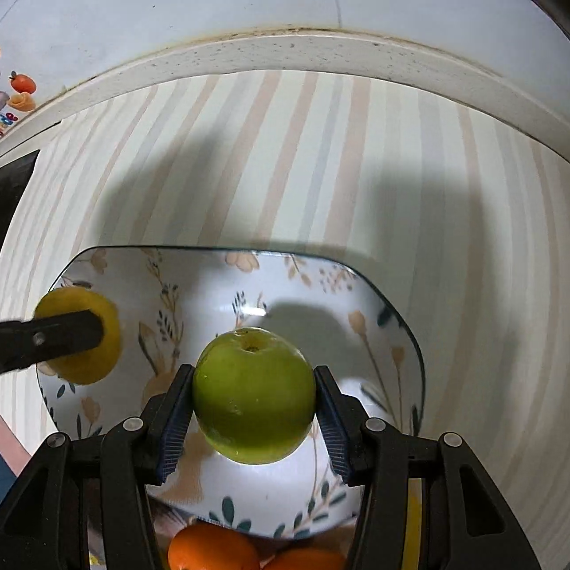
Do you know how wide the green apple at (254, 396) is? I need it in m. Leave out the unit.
0.046
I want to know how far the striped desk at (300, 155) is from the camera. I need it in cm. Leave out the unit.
17.2
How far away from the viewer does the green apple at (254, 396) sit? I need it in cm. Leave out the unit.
8.9
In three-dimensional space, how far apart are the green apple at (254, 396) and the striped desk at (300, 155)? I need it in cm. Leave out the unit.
16.1
